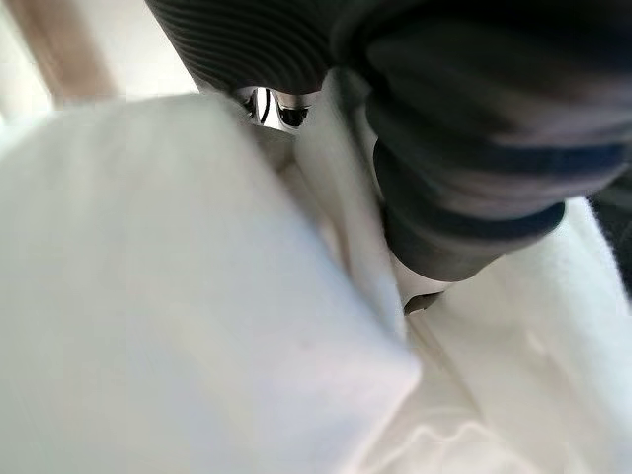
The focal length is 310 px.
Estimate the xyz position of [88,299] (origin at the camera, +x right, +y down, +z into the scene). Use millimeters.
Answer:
(-54, 10, 71)

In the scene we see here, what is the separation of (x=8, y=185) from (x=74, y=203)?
18mm

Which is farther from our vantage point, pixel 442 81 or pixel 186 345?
pixel 186 345

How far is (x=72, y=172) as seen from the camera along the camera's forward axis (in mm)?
74

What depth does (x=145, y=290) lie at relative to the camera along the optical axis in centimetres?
7.1

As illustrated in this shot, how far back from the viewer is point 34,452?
6.5cm

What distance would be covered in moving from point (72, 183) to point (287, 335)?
0.063 metres

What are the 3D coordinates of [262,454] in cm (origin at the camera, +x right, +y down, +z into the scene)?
(-1.4, 4.6, 7.1)

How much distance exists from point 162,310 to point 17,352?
33 millimetres

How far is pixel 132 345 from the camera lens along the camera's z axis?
70mm

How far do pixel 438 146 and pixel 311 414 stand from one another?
66 millimetres

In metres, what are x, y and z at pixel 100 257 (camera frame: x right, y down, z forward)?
(-0.052, 0.001, 0.072)

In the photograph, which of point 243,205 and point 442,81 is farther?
point 243,205

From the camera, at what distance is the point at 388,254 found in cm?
8.1

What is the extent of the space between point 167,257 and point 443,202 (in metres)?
0.064

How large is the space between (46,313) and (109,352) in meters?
0.017

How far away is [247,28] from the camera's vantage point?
0.295 ft

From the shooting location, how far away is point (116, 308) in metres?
0.071

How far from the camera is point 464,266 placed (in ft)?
0.256

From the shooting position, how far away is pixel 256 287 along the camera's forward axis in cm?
7.3

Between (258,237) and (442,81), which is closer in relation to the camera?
(442,81)
